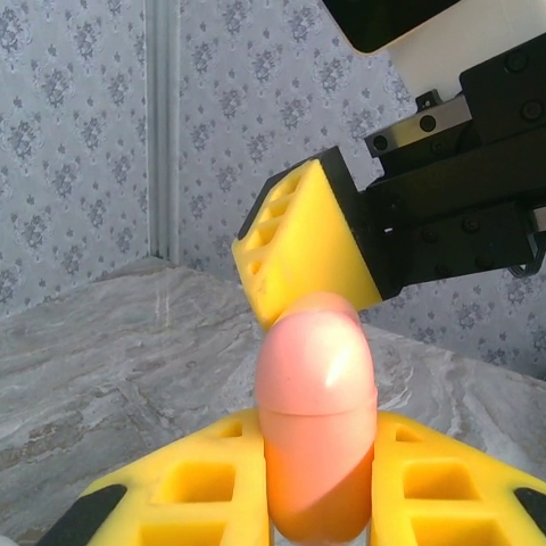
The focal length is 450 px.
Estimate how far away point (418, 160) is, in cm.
14.4
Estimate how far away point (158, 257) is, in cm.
90.3
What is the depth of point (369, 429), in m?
0.078
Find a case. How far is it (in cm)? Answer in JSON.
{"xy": [315, 421], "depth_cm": 7.3}
